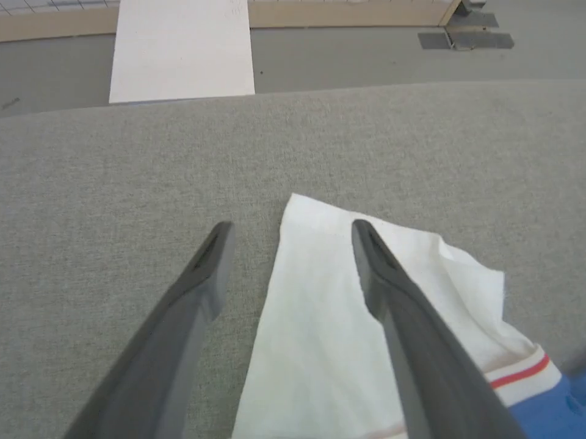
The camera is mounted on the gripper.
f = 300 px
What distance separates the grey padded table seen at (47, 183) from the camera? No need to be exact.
0.17 metres.

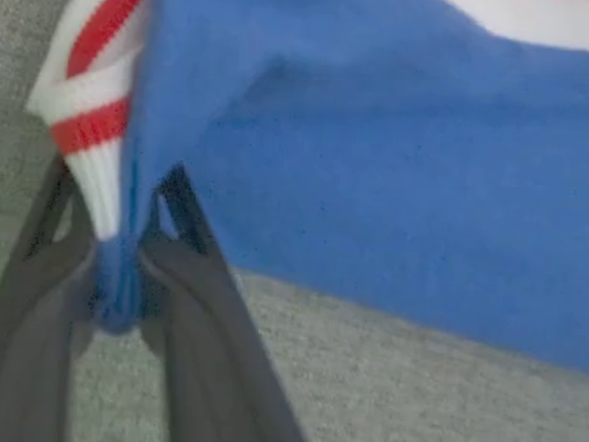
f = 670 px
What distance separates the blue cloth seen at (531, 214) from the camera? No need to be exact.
0.16 metres.

